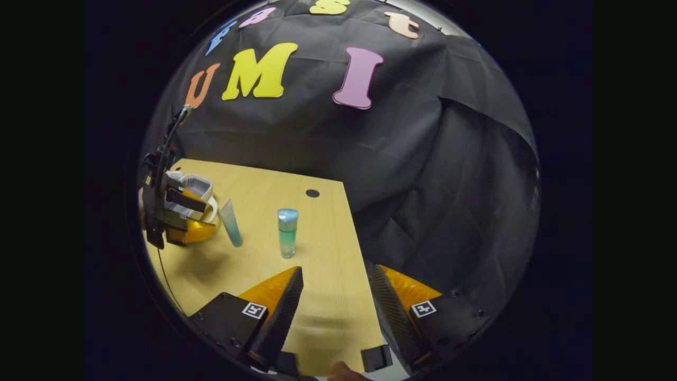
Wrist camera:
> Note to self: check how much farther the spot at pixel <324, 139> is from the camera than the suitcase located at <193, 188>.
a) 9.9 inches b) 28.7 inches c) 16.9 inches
a) 9.9 inches
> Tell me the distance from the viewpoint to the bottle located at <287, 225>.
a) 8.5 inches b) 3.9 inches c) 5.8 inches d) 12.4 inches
d) 12.4 inches
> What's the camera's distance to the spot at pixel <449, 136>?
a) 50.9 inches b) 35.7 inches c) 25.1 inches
c) 25.1 inches
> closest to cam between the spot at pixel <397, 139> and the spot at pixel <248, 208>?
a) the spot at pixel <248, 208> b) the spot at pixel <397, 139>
a) the spot at pixel <248, 208>
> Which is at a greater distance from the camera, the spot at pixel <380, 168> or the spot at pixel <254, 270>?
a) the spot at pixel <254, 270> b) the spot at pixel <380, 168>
b) the spot at pixel <380, 168>
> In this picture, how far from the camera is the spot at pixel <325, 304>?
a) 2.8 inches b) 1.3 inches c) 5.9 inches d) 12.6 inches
d) 12.6 inches
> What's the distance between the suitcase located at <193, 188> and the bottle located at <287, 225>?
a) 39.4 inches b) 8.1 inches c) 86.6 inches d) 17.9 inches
d) 17.9 inches
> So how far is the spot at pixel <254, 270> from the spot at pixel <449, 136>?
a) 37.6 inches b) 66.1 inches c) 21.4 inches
a) 37.6 inches
